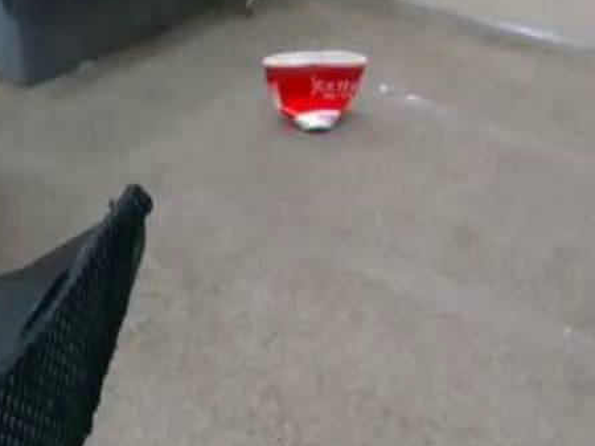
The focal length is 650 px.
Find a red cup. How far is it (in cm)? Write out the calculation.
Pixel: (314, 86)
Endpoints: (271, 90), (357, 90)
Span in the image = 357 − 271 = 86 px
Real span ≈ 13.6 cm
Distance = focal length × real span / span in the image = 650 × 13.6 / 86 = 102.8 cm
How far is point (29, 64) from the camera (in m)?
1.052
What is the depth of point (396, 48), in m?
1.322
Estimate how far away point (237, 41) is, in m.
1.284
